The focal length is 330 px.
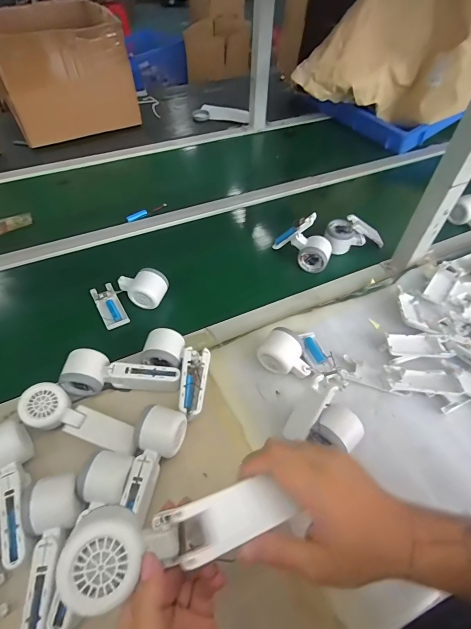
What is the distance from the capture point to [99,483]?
15.36 inches

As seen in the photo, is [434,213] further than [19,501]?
Yes

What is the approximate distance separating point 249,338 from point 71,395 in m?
0.29

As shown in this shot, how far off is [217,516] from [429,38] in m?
1.15

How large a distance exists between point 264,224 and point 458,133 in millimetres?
796

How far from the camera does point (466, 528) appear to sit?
266mm

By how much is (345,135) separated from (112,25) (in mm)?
739

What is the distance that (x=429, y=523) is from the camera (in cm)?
26.8

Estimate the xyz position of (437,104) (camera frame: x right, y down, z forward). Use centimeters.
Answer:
(54.7, -56.9, 90.5)

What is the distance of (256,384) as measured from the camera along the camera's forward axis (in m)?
0.52

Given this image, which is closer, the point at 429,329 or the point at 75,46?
the point at 429,329

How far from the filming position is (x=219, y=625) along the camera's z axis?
0.35 meters

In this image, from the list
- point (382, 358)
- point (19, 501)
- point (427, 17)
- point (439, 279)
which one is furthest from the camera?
point (427, 17)

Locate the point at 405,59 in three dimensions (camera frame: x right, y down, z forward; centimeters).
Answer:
(45.3, -67.7, 88.9)

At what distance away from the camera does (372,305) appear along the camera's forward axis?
607 mm

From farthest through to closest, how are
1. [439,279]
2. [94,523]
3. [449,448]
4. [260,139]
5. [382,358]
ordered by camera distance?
[260,139], [439,279], [382,358], [449,448], [94,523]

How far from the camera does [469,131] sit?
48.5 cm

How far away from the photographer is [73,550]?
0.756 feet

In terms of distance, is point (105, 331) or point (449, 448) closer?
point (449, 448)

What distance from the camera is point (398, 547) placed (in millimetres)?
252

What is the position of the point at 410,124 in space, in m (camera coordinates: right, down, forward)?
(0.518, -0.560, 0.986)

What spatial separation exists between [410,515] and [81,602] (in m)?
0.25

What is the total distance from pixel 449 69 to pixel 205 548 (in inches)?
44.98
